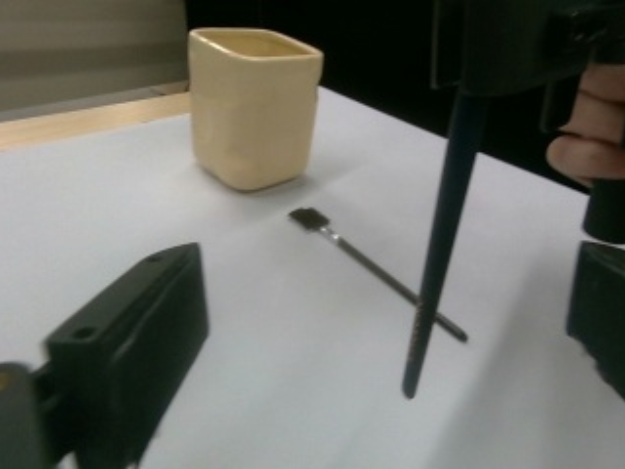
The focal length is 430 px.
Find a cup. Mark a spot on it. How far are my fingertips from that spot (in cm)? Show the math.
Where the fingertips would meet: pixel (382, 263), depth ≈ 11.4 cm
Cup: pixel (254, 69), depth ≈ 29.1 cm
Ahead = object depth − fingertip depth = 29.1 − 11.4 = 17.7 cm
Right of the fingertips ≈ -7.2 cm
Down from the fingertips ≈ -12.1 cm
Distance = √(ahead² + right² + down²) = √(17.7² + (-7.2)² + (-12.1)²) = 22.6 cm
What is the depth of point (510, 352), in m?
0.262
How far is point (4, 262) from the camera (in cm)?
24.7
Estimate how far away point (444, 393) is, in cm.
22.8
